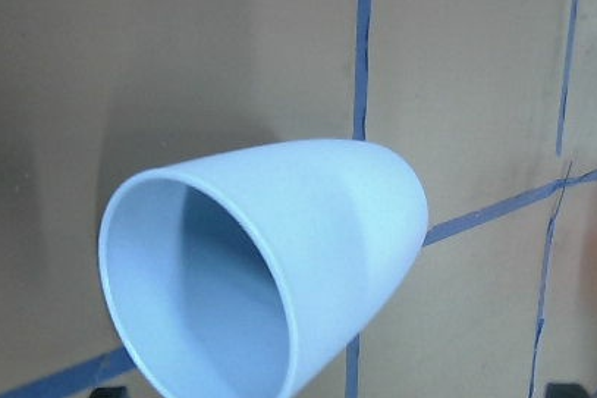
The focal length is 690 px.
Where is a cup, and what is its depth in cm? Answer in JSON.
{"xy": [247, 262], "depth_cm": 23.8}
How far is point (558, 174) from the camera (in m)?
0.516
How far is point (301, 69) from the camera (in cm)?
25.7
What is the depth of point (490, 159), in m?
0.413
